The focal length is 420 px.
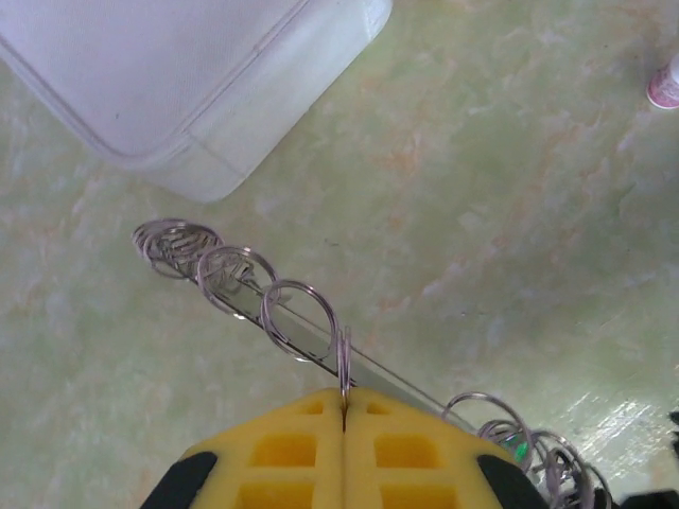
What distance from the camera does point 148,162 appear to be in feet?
0.874

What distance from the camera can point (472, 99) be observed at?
1.074 ft

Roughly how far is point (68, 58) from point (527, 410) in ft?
1.318

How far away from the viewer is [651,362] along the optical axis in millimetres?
282

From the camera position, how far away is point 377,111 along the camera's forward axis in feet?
1.113

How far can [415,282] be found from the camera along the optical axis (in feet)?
1.037

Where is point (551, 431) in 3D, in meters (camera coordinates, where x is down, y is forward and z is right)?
(0.123, 0.287, 0.147)

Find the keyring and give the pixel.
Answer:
(300, 318)

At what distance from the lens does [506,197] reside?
313 millimetres

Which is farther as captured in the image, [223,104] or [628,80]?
[628,80]

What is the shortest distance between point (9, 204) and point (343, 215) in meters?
0.320

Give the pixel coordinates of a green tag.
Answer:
(517, 446)

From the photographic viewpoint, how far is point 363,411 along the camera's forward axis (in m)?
0.079

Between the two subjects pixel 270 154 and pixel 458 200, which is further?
pixel 270 154

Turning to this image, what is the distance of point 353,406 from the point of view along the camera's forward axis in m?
0.080

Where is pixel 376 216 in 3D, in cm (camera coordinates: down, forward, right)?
(-2.9, 32.8, 2.9)

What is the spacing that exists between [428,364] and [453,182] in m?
0.139

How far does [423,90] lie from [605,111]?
0.446 ft
